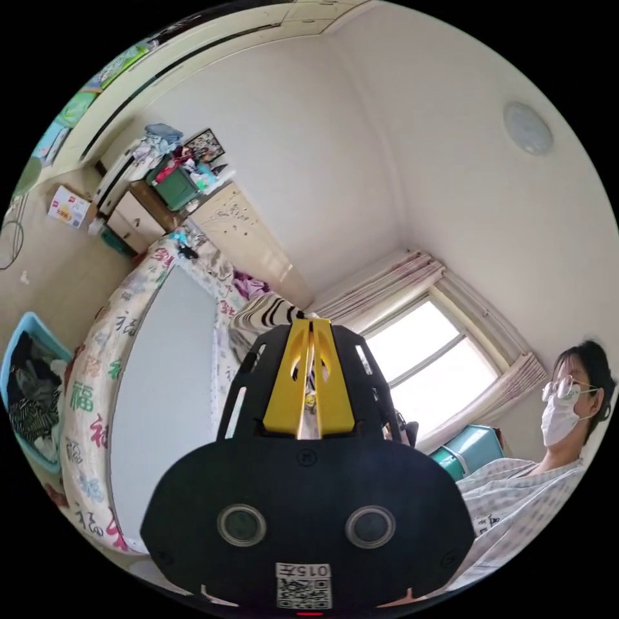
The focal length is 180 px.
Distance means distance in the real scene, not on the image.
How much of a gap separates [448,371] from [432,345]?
40.5 cm

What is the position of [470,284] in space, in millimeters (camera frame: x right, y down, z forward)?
(2063, -426, 1797)

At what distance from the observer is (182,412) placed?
59.0cm

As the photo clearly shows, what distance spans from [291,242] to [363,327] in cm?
144.8

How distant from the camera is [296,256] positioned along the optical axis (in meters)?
2.337

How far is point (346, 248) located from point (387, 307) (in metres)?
1.041

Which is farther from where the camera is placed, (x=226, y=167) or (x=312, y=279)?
(x=312, y=279)

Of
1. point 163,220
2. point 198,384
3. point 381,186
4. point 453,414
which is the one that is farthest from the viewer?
point 381,186

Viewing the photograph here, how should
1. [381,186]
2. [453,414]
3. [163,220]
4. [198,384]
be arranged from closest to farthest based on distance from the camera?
1. [198,384]
2. [163,220]
3. [453,414]
4. [381,186]

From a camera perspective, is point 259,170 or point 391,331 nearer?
point 259,170

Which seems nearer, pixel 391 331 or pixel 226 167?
pixel 226 167

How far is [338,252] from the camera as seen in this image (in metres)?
2.527

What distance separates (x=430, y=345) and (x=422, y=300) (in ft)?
2.407

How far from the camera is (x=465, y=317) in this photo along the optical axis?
1800 mm

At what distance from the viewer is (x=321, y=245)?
2365 millimetres

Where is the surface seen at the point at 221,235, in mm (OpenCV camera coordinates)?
(-971, -866, 1677)

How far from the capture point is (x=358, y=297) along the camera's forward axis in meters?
2.495

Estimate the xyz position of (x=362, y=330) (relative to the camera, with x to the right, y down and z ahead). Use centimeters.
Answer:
(71.5, 19.4, 249.8)

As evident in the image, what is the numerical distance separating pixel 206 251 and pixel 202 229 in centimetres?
34.0

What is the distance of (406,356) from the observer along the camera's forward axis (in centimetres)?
209.4

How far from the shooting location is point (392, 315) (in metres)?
2.453

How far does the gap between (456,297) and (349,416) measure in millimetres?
2718

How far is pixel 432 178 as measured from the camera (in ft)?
4.544
